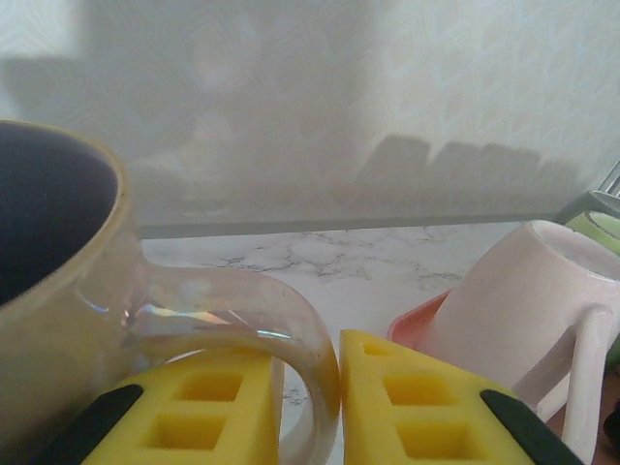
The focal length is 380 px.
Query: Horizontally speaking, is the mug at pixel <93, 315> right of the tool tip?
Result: no
